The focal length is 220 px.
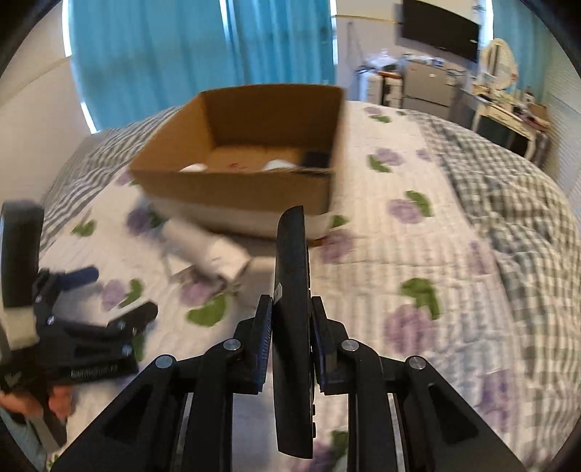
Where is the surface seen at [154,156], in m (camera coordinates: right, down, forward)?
(-0.166, -0.107, 0.222)

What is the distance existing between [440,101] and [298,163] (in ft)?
5.54

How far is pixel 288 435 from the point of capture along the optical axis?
0.06 metres

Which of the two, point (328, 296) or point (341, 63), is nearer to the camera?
point (328, 296)

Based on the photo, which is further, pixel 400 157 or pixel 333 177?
pixel 400 157

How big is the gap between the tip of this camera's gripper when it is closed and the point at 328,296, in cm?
8.4

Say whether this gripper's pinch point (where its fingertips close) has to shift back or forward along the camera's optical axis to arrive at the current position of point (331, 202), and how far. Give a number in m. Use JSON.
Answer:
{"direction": "forward", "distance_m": 0.056}

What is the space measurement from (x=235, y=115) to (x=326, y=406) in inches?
15.30

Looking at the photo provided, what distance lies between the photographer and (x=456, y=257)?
173 mm

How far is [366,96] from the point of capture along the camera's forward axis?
1305 millimetres

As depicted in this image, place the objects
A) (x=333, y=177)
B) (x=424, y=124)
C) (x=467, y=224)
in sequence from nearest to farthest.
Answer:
(x=333, y=177) < (x=467, y=224) < (x=424, y=124)

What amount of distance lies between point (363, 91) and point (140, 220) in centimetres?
174.0

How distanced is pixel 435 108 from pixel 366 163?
5.300 ft

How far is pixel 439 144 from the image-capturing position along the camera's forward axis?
0.33m

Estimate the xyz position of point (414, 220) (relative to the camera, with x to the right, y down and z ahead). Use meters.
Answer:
(0.142, -0.027, 0.227)

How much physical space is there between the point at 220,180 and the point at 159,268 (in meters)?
0.15

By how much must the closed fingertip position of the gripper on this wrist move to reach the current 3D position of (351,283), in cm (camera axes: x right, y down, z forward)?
(5.7, 0.0, 7.4)

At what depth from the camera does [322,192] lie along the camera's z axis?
170 millimetres

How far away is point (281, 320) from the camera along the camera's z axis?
0.10m

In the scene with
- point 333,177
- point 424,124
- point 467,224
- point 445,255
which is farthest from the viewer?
point 424,124

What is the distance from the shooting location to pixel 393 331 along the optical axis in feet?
0.55

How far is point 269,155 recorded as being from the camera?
1.083ft

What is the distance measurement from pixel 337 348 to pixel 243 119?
34.5 cm

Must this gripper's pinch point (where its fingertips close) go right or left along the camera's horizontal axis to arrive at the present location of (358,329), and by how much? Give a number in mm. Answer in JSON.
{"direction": "right", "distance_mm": 58}

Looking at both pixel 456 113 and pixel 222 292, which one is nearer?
pixel 222 292

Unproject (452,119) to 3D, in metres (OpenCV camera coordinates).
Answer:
(1.422, -1.090, 1.338)

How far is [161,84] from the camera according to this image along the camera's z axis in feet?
3.05
